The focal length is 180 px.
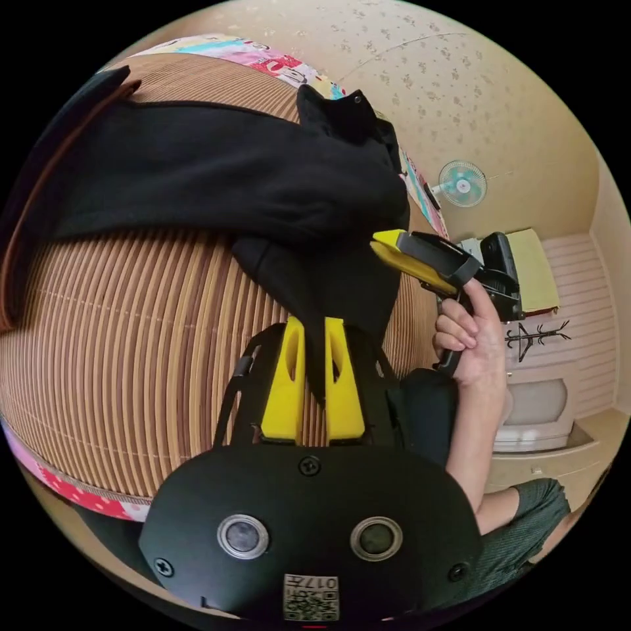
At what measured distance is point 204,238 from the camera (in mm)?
142

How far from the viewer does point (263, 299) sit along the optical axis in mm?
177

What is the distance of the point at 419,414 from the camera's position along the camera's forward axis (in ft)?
0.706

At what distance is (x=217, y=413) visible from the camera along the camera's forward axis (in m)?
0.131

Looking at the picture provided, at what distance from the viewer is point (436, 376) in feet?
0.816

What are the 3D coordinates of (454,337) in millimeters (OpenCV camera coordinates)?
(152, 18, 176)

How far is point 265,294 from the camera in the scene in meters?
0.178

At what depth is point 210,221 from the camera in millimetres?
117

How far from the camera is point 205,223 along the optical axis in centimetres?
11.7

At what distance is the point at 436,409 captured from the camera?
210 millimetres
